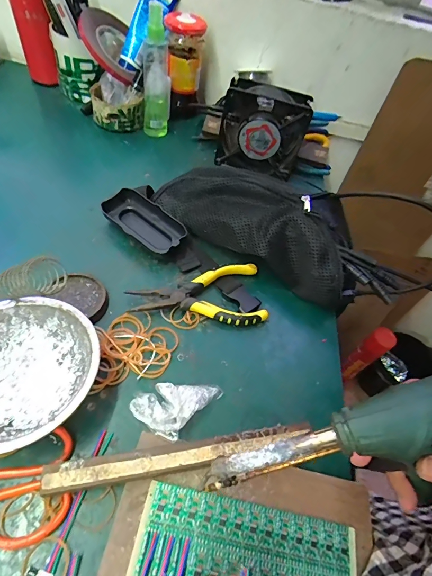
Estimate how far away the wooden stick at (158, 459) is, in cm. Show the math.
Edges: (41, 481), (304, 432)
Physical span ≈ 21.3 cm
Apparent span = sqrt((304 - 41)^2 + (481 - 432)^2) = 268 px
Focal length ≈ 330 px
Depth = focal length * physical span / apparent span = 330 * 21.3 / 268 = 26.2 cm
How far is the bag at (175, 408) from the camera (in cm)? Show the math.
Edges: (164, 438), (217, 386)
Physical span ≈ 6.7 cm
Apparent span = sqrt((217 - 164)^2 + (438 - 386)^2) = 74 px
Depth = focal length * physical span / apparent span = 330 * 6.7 / 74 = 29.9 cm
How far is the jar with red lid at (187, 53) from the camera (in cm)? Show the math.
Edges: (184, 11), (192, 95)
Physical span ≈ 13.8 cm
Apparent span = sqrt((192 - 184)^2 + (95 - 11)^2) = 84 px
Depth = focal length * physical span / apparent span = 330 * 13.8 / 84 = 54.2 cm
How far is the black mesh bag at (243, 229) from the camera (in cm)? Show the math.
Edges: (161, 186), (352, 298)
Physical span ≈ 26.7 cm
Apparent span = sqrt((352 - 161)^2 + (298 - 186)^2) = 221 px
Depth = focal length * physical span / apparent span = 330 * 26.7 / 221 = 39.9 cm
